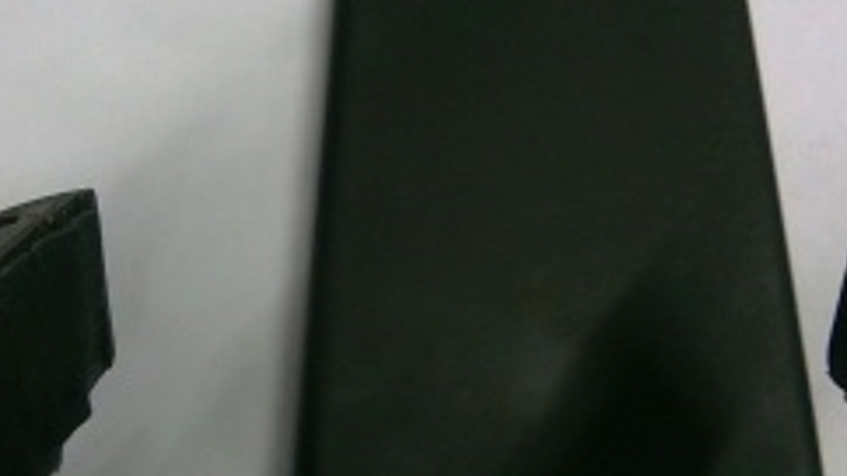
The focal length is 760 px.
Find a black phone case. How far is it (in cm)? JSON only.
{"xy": [554, 407], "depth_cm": 11.1}
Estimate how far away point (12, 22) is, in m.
0.140
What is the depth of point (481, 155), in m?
0.126
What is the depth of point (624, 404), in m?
0.112
